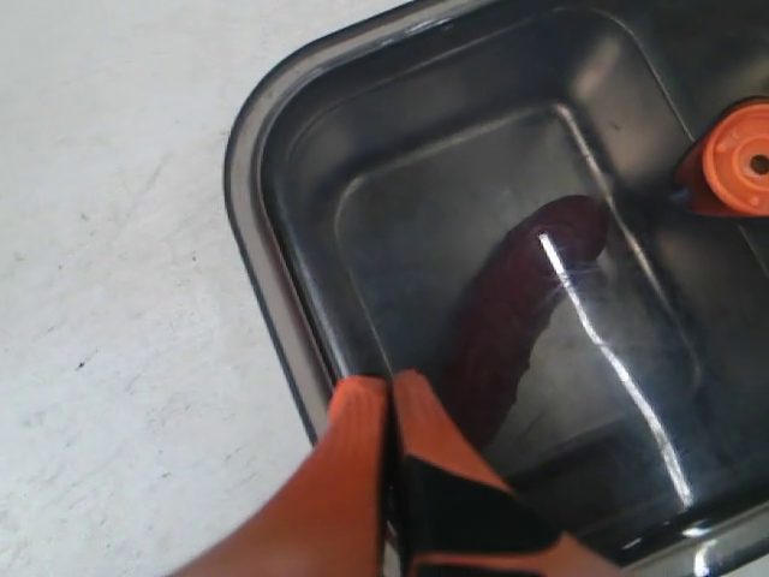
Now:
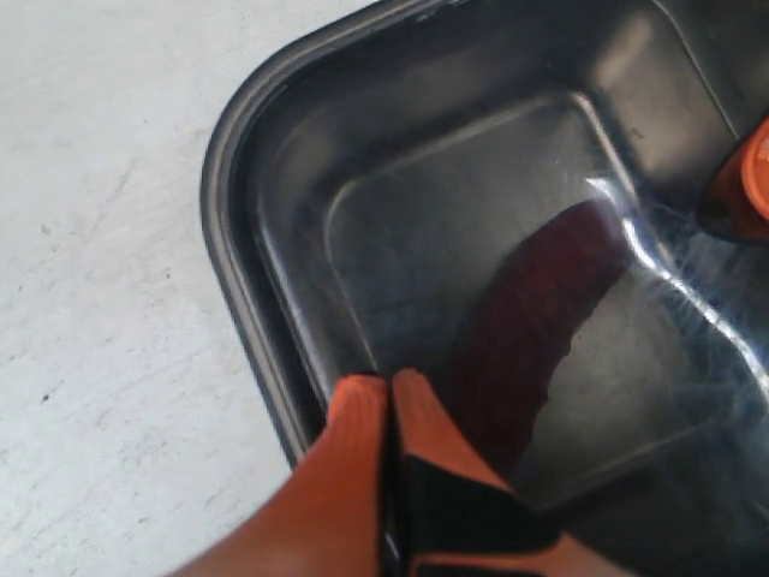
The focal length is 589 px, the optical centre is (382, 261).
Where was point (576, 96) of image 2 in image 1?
[558, 107]
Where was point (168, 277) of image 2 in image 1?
[194, 259]
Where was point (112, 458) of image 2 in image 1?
[140, 420]
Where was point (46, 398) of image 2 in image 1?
[81, 365]
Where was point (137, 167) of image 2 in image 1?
[168, 162]
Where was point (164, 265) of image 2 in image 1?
[190, 248]
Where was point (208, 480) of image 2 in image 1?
[226, 440]
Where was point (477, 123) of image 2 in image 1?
[470, 128]
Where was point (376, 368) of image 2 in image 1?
[380, 346]
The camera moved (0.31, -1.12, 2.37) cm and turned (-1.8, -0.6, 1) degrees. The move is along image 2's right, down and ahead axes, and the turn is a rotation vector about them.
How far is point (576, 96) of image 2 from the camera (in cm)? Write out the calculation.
In image 1: (558, 107)
Lens distortion: small
With the camera's turn undone = (558, 107) rotated by (1.8, 0.6, -1) degrees = (563, 83)
Disparity in x = 563 - 576 = -13 px
Pixels from centre = 563 - 382 = 181 px
Depth = (focal length × move right - pixels from centre × move ahead) / disparity = (589 × 0.31 - 181 × 2.37) / (-13) = (182.59 - 428.97) / (-13) = -246.38 / (-13) = 19.0 cm
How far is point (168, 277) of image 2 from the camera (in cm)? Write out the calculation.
In image 1: (194, 259)
Lens distortion: small
With the camera's turn undone = (194, 259) rotated by (1.8, 0.6, -1) degrees = (201, 244)
Disparity in x = 201 - 168 = 33 px
Pixels from centre = 201 - 382 = -181 px
Depth = (focal length × move right - pixels from centre × move ahead) / disparity = (589 × 0.31 - (-181) × 2.37) / 33 = (182.59 - (-428.97)) / 33 = 611.56 / 33 = 18.5 cm
